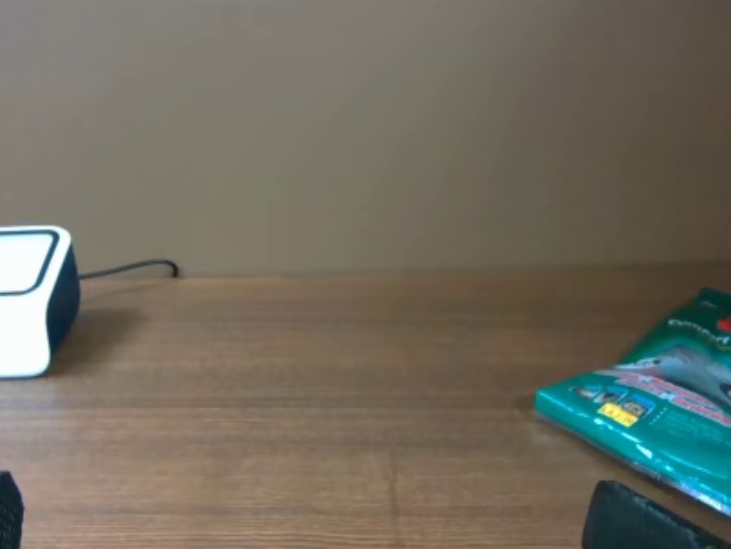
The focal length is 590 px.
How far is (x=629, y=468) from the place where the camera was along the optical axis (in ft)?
1.225

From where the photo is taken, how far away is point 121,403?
0.409 meters

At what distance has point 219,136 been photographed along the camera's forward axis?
0.548m

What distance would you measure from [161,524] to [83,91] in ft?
1.308

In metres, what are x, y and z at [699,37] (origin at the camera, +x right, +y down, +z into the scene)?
(0.292, -0.209, 0.552)

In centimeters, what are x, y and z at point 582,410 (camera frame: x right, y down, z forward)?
(13.9, 8.8, 39.2)

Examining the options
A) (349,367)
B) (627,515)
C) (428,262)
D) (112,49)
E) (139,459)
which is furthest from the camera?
(428,262)

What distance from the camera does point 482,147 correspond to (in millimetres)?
576

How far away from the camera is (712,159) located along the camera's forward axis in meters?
0.604

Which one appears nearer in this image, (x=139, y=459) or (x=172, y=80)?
(x=139, y=459)

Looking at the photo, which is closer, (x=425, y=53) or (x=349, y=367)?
(x=349, y=367)

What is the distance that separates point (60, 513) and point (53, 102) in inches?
14.94

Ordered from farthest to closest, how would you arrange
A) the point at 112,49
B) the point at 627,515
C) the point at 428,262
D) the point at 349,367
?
the point at 428,262 > the point at 112,49 > the point at 349,367 > the point at 627,515

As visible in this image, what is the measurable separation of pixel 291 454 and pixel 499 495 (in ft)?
0.419

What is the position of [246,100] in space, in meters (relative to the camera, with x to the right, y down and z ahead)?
(-0.111, -0.161, 0.536)

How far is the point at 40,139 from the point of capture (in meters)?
0.533

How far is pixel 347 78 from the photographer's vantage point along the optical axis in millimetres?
536

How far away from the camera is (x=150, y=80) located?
20.47 inches

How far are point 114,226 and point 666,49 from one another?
54.3cm

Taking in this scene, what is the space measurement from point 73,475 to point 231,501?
10.4 centimetres

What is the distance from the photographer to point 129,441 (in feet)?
1.225

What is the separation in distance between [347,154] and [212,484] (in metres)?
0.339
